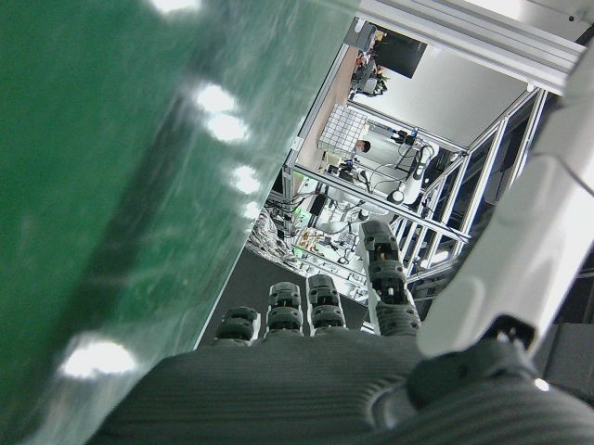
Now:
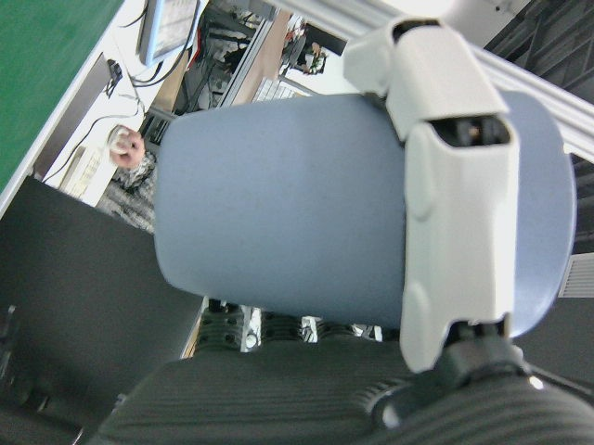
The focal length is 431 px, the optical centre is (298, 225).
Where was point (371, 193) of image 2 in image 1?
out of view
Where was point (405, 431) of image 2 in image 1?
on the gripper
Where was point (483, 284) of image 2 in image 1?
moved
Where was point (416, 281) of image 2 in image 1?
moved
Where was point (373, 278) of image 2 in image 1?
out of view
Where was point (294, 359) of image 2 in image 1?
on the gripper
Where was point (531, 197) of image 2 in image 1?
out of view
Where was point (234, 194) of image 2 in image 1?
out of view
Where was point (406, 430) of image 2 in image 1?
on the gripper
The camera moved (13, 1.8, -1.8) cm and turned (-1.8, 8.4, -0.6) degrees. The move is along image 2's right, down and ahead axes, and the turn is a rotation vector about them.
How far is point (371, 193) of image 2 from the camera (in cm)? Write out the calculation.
In image 1: out of view, so can't triangulate
Depth by eye ≈ 10.3 cm
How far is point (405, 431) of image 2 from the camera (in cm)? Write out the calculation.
In image 1: it moves with the camera, so can't triangulate
Depth by eye ≈ 6.5 cm
